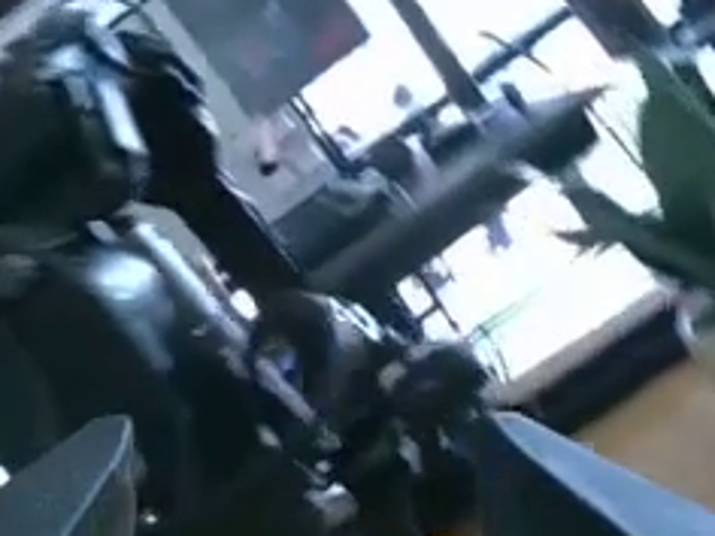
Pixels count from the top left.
The scene depth at the surface at [549, 131] is 120 centimetres.
Of the surface at [280, 274] and the surface at [480, 186], the camera is farther from the surface at [480, 186].
The scene depth at the surface at [537, 483] is 9 centimetres.
The estimated depth of the surface at [704, 165] from the camera is 56 centimetres.
The estimated depth of the surface at [34, 92] from the camera is 35 centimetres.
